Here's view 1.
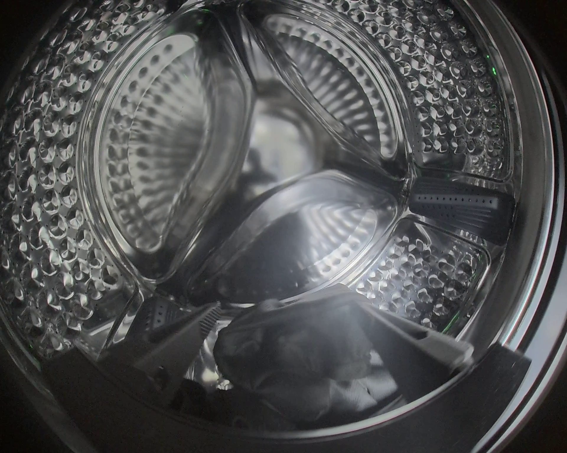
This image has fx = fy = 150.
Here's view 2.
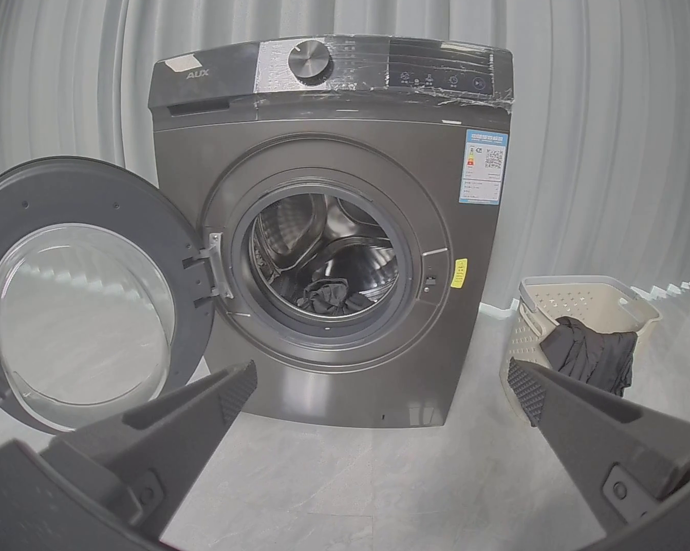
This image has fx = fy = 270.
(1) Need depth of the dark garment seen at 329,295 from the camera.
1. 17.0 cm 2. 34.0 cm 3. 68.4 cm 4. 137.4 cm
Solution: 3
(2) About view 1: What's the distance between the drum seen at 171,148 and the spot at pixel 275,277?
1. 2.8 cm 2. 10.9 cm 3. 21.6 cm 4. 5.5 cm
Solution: 3
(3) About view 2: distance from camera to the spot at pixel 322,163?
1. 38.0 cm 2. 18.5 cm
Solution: 1
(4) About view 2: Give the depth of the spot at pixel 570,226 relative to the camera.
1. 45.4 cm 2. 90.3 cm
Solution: 2
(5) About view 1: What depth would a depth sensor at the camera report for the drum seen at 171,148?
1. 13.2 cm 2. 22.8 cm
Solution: 1
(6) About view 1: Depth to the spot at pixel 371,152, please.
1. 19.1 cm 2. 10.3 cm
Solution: 1
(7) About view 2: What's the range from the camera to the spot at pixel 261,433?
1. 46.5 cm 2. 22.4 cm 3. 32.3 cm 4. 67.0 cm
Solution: 4
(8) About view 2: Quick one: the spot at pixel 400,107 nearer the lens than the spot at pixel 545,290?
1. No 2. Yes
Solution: 2
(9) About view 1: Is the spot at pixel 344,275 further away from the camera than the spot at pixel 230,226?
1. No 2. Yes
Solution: 2
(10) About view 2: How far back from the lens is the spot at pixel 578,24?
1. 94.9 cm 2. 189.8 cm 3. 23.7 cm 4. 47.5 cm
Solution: 4
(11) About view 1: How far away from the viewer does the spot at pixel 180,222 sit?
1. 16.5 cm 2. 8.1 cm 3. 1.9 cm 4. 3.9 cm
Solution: 1
